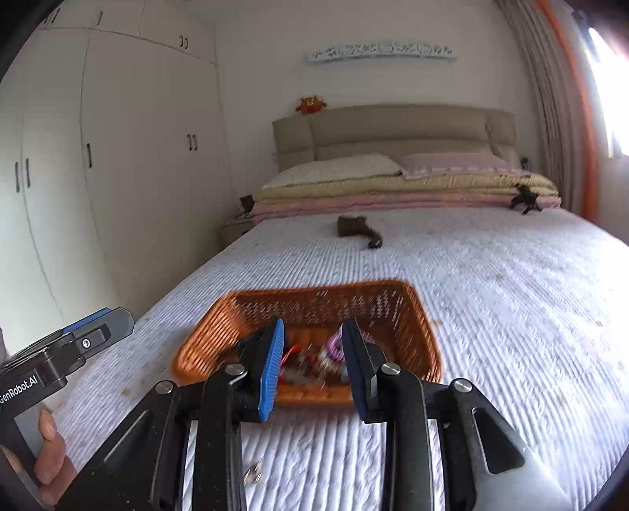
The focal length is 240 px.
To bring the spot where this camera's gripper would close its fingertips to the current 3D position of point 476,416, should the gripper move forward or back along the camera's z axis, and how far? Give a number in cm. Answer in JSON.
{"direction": "back", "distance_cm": 7.6}

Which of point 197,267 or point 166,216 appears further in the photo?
point 197,267

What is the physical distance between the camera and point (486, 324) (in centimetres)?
28.4

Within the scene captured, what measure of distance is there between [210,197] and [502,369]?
6.170 ft

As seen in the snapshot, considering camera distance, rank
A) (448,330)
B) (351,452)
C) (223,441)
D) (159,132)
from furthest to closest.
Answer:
(159,132)
(448,330)
(351,452)
(223,441)

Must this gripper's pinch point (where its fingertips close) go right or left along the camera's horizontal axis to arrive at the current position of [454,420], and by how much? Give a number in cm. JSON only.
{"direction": "right", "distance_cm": 4.4}

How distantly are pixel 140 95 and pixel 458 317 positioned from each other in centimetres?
172.3

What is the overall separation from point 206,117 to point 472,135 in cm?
199.8

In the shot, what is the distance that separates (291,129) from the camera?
1.545 meters

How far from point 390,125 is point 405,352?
1.581m

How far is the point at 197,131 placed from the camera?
4.791 ft

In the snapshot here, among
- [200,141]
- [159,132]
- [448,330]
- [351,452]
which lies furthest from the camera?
[200,141]

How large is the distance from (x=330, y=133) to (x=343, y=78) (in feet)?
1.710

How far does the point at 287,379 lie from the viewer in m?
0.253

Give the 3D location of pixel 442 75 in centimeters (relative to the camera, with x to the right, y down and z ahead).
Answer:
(98.3, -141.1, 122.2)

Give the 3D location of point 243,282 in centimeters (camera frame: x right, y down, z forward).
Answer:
(-16.1, 4.7, 54.9)

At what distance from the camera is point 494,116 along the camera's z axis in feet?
3.797

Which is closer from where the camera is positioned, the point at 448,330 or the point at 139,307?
the point at 448,330

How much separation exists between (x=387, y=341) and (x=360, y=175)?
95.1cm

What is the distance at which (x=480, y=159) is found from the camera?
0.968 meters

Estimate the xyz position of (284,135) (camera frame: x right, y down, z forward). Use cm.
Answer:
(-20.5, -91.1, 157.7)

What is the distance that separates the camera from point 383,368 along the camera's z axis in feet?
0.259

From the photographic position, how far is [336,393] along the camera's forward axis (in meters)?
0.179

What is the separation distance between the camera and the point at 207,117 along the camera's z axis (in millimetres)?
1544

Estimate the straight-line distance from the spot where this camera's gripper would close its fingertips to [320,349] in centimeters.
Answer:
18.6

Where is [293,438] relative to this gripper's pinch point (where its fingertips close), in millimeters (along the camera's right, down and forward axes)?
(-21, 139, 64)

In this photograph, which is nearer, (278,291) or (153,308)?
(278,291)
